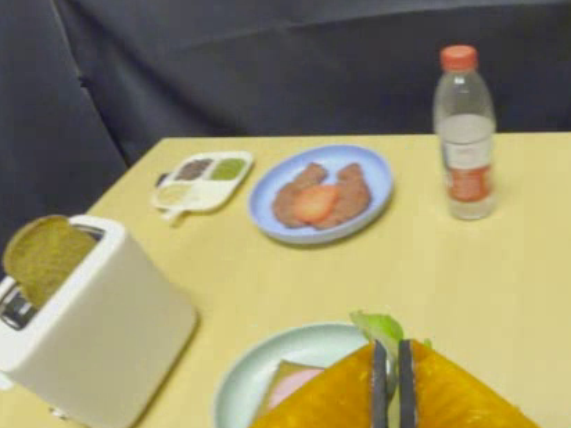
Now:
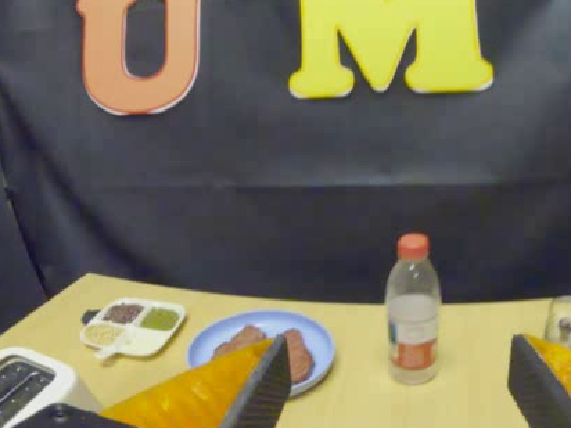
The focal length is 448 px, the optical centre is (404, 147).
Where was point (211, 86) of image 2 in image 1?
out of view
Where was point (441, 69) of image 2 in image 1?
out of view
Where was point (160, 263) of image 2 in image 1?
[230, 114]
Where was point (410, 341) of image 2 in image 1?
[463, 166]
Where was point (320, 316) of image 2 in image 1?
[379, 146]
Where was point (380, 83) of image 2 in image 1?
out of view
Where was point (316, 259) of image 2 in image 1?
[385, 95]
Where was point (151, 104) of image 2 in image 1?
out of view
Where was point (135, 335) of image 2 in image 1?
[202, 190]
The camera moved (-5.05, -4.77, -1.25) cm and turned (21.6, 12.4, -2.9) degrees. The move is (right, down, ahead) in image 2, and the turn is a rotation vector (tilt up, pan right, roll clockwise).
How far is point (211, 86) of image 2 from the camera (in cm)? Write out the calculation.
In image 1: out of view, so can't triangulate
Depth by eye ≈ 74.3 cm
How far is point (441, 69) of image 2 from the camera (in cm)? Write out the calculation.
In image 1: out of view, so can't triangulate
Depth by eye ≈ 73.1 cm
